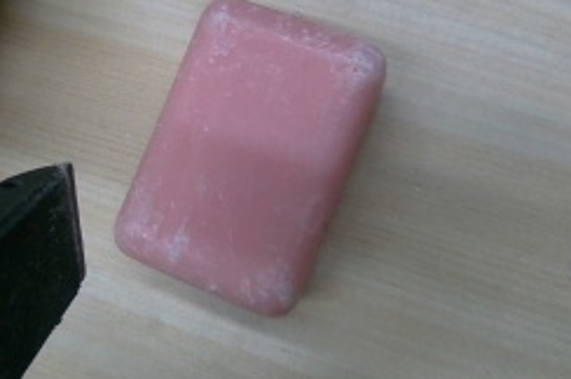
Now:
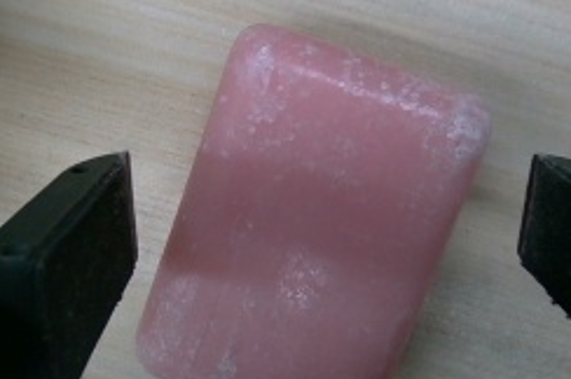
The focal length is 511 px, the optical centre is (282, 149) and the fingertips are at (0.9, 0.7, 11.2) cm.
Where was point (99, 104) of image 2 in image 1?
[107, 71]
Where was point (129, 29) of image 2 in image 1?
[135, 17]
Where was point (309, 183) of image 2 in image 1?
[249, 97]
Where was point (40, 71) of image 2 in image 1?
[67, 47]
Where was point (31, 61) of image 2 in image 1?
[61, 40]
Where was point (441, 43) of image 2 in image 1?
[364, 28]
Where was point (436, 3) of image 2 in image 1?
[360, 1]
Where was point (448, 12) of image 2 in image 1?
[369, 7]
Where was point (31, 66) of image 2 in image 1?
[60, 44]
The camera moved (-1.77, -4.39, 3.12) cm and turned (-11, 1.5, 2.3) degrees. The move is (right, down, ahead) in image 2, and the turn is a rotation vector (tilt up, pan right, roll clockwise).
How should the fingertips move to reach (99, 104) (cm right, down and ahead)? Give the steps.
Same point in image 1: (107, 71)
Lens distortion: small
With the camera's turn undone = (107, 71) rotated by (11, -1.5, -2.3) degrees = (78, -27)
Parallax in y = -27 − 104 = -131 px
Pixels from centre = -27 − 149 = -176 px
Depth = (focal length × move down − pixels from centre × move ahead) ÷ parallax = (511 × (-4.39) − (-176) × 3.12) ÷ (-131) = (-2243.29 − (-549.12)) ÷ (-131) = -1694.17 ÷ (-131) = 12.9 cm
Right of the camera = (x − centre x) × depth ÷ focal length = (99 − 282) × 12.9 ÷ 511 = -4.6 cm
Down from the camera = (y − centre y) × depth ÷ focal length = (104 − 149) × 12.9 ÷ 511 = -1.1 cm
Offset = (right, down, depth) − fingertips = (-4.6, -1.1, 12.9) − (0.9, 0.7, 11.2) = (-5.5, -1.8, 1.7) cm
Is that point where the fingertips would close? no
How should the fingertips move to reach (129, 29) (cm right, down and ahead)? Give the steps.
Same point in image 1: (135, 17)
Lens distortion: small
With the camera's turn undone = (135, 17) rotated by (11, -1.5, -2.3) degrees = (102, -89)
Parallax in y = -89 − 29 = -118 px
Pixels from centre = -89 − 149 = -238 px
Depth = (focal length × move down − pixels from centre × move ahead) ÷ parallax = (511 × (-4.39) − (-238) × 3.12) ÷ (-118) = (-2243.29 − (-742.56)) ÷ (-118) = -1500.73 ÷ (-118) = 12.7 cm
Right of the camera = (x − centre x) × depth ÷ focal length = (129 − 282) × 12.7 ÷ 511 = -3.8 cm
Down from the camera = (y − centre y) × depth ÷ focal length = (29 − 149) × 12.7 ÷ 511 = -3.0 cm
Offset = (right, down, depth) − fingertips = (-3.8, -3.0, 12.7) − (0.9, 0.7, 11.2) = (-4.7, -3.7, 1.5) cm
Is that point where the fingertips would close? no
